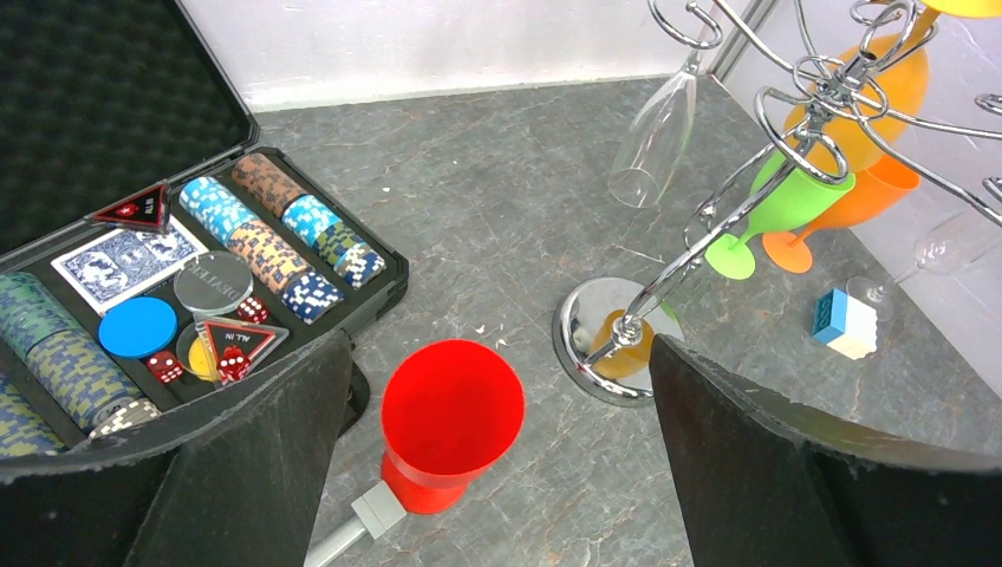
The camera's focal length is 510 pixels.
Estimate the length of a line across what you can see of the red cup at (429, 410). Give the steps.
Actual size ~ 7.8 cm
Opposite edges: (392, 374), (489, 468)
Size in the image = sqrt((489 - 392)**2 + (468 - 374)**2) = 135 px
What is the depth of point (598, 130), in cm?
73.4
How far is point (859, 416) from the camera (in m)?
0.568
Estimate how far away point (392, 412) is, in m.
0.303
